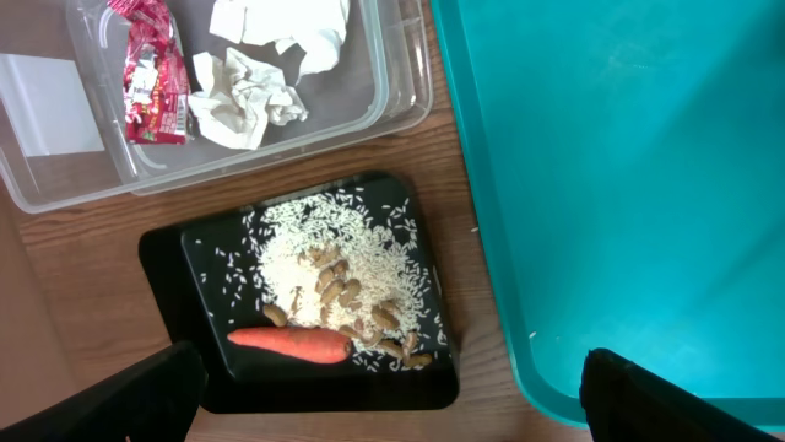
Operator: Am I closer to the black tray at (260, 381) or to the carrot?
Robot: carrot
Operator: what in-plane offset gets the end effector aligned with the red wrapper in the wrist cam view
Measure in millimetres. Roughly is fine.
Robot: 198 to the left, 26 up
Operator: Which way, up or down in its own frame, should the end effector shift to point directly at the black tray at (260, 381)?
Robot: down
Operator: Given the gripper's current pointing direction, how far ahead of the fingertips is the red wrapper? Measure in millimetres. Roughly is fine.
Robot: 273
